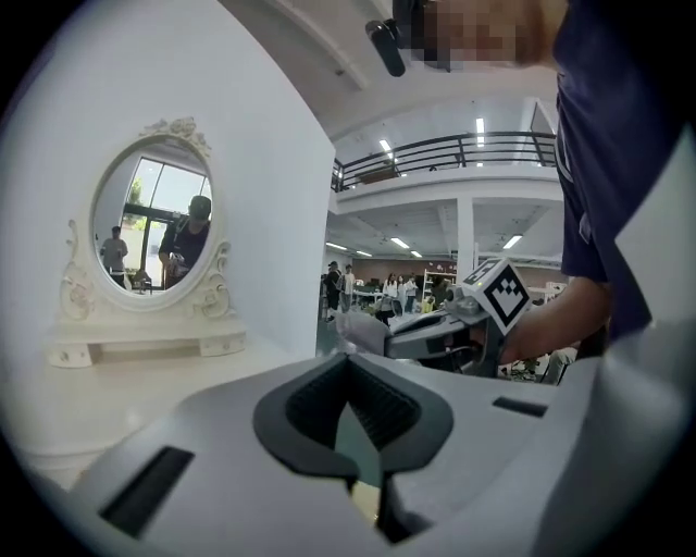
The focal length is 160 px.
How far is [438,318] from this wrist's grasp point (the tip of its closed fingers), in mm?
152

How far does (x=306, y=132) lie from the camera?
889 mm

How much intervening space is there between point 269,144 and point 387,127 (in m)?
3.482

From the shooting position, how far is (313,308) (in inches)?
42.63

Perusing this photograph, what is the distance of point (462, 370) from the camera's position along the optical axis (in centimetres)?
16.1

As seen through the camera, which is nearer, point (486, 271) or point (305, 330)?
point (486, 271)

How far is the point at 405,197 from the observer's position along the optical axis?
8.277 ft

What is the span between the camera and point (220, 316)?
0.587 metres

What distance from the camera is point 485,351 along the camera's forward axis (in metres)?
0.145

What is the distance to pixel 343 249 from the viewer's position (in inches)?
182.00

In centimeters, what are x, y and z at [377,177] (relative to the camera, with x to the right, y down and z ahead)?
(69.0, -201.2, 305.8)

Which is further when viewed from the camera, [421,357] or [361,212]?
[361,212]

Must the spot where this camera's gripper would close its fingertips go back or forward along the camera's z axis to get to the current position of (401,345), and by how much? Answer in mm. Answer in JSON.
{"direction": "forward", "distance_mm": 64}

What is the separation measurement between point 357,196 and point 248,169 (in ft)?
9.010

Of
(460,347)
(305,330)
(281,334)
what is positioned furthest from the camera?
(305,330)

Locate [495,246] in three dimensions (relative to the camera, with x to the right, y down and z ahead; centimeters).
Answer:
(386.1, -74.1, 329.6)

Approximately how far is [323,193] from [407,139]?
3.330 meters

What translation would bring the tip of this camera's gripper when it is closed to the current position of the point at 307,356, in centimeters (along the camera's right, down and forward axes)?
(-25.7, 49.1, 91.2)

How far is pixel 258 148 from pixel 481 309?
3.439 ft

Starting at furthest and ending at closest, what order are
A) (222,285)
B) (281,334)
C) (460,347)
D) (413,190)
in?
(413,190) > (281,334) > (222,285) > (460,347)

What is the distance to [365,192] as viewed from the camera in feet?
9.558

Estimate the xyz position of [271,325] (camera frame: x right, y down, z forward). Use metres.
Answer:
(-0.389, 0.270, 0.812)

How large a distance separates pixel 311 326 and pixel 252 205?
81.0cm

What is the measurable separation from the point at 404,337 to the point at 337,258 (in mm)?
4560

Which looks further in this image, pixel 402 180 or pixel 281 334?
pixel 402 180

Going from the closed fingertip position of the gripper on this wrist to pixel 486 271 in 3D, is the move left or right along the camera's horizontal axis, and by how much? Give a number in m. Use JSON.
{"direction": "right", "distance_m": 0.164}

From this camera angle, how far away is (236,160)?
59.1 cm
